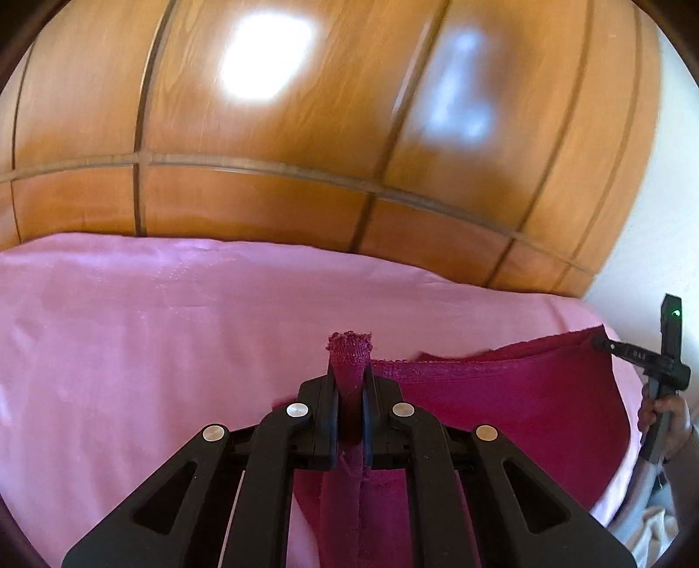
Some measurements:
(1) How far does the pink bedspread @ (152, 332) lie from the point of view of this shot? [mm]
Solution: Approximately 220 millimeters.
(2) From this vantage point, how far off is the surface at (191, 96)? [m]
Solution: Approximately 0.268 meters.
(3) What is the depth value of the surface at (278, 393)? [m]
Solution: Approximately 0.224 meters.
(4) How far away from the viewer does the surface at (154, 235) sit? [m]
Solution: Approximately 0.376 meters.
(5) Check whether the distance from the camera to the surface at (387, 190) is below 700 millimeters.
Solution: Yes.
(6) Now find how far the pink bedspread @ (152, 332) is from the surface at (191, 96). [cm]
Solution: Approximately 33.2 centimeters.
